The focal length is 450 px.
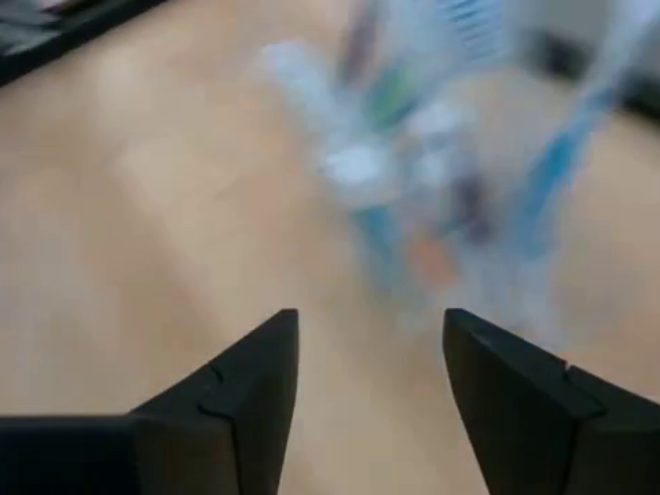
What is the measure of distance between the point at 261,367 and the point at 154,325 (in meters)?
0.227

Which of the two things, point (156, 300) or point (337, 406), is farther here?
point (156, 300)

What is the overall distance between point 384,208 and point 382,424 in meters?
0.109

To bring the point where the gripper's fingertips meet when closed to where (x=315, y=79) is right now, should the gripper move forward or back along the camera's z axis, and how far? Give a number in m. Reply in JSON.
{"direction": "forward", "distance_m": 0.022}

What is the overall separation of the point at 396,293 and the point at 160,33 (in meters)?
0.397

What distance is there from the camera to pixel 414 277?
25.9 centimetres

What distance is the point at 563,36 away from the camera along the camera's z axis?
327mm

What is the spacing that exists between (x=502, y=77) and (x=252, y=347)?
1.095 feet

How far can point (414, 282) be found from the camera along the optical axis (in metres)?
0.258

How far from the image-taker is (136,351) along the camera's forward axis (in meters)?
0.267

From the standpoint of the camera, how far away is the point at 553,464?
0.063 m

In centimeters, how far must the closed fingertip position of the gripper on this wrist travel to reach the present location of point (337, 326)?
14.7

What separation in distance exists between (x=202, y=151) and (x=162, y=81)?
11.7cm

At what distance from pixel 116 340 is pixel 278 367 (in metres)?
0.233

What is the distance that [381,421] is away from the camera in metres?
0.222

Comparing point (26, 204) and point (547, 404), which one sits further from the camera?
point (26, 204)

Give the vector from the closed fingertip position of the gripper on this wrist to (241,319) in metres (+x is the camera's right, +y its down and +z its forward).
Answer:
(-0.063, 0.025, 0.158)

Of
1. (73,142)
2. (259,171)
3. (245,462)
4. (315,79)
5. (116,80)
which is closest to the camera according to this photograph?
(245,462)

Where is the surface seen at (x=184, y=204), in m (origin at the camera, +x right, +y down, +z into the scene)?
(-0.107, -0.032, 0.326)

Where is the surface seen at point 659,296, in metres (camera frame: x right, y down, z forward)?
(0.173, 0.026, 0.231)

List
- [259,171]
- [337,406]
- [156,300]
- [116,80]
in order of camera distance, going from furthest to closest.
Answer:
1. [116,80]
2. [259,171]
3. [156,300]
4. [337,406]

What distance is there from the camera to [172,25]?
0.474 metres

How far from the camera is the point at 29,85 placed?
0.457 meters

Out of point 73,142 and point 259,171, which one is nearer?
point 259,171

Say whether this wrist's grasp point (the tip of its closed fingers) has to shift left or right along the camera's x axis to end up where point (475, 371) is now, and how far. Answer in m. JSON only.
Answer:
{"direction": "right", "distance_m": 0.019}

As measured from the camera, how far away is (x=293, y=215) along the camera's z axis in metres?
0.303

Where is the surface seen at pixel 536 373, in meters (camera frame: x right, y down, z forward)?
(0.033, 0.020, 0.070)
